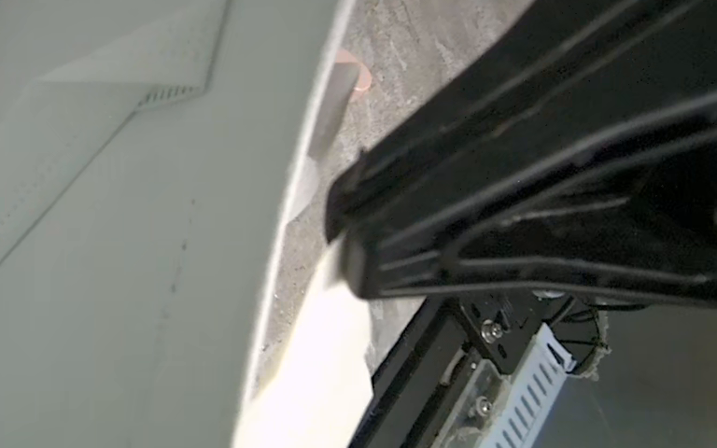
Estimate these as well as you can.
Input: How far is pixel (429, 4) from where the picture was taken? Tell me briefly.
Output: Pixel (429, 4) has a depth from the camera of 55.2 centimeters.
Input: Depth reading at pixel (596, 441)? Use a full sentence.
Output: From the look of it, pixel (596, 441) is 57.4 centimeters from the camera.
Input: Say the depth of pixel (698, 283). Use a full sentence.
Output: The distance between the camera and pixel (698, 283) comes out to 13.2 centimeters.
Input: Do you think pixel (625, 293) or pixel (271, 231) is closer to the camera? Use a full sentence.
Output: Between pixel (271, 231) and pixel (625, 293), the nearer to the camera turns out to be pixel (271, 231).
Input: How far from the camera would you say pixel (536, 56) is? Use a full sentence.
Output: The estimated depth of pixel (536, 56) from the camera is 10.4 centimeters.
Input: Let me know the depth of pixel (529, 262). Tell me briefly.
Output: The camera depth at pixel (529, 262) is 12.0 centimeters.
